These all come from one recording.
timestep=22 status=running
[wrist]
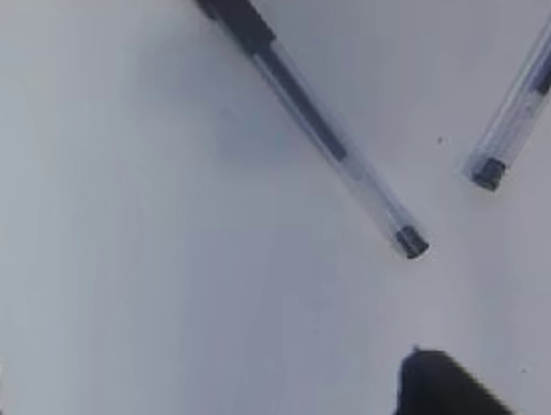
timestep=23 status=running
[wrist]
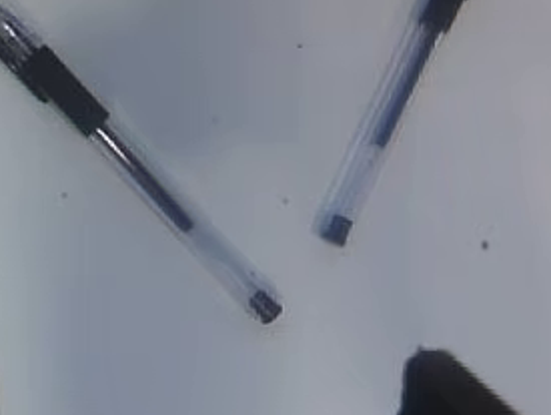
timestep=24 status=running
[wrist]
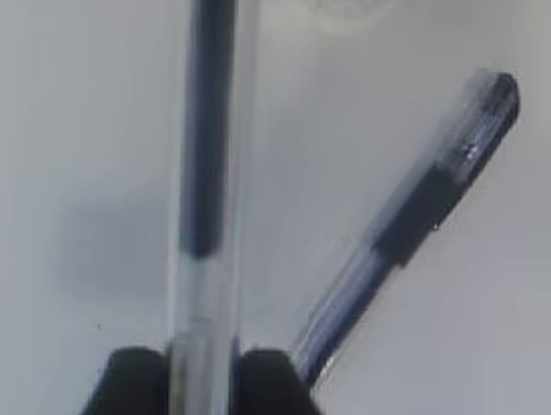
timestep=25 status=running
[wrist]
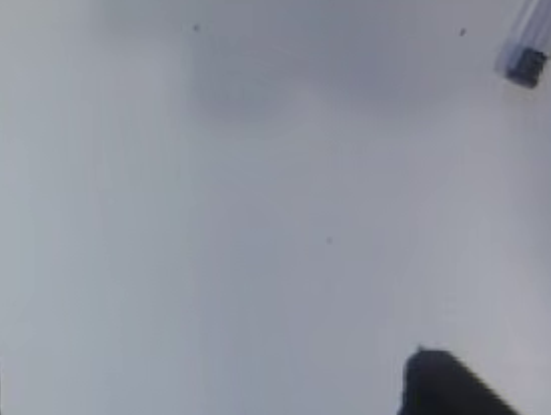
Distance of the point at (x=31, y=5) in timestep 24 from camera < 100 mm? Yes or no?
no
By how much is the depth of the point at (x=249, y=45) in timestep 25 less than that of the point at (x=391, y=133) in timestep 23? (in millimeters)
76 mm
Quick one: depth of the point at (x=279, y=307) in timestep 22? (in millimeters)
roughly 318 mm
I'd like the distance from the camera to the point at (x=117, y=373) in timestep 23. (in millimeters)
roughly 306 mm
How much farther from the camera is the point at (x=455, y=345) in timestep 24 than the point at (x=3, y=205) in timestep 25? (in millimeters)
39 mm
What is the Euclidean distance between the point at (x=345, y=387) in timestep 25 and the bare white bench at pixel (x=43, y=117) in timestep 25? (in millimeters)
roughly 110 mm
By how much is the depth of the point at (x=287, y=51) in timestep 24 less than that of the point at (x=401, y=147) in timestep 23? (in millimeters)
57 mm
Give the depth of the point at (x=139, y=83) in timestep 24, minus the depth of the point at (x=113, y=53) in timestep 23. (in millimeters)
-41 mm
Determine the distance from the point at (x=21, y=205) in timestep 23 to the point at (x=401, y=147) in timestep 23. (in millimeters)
roughly 130 mm
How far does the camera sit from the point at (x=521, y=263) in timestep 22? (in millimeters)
roughly 340 mm
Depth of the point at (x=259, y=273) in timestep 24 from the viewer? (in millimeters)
roughly 273 mm
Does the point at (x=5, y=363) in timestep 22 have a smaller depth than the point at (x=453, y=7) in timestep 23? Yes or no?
yes
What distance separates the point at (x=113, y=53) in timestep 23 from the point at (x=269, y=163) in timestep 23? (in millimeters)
roughly 62 mm
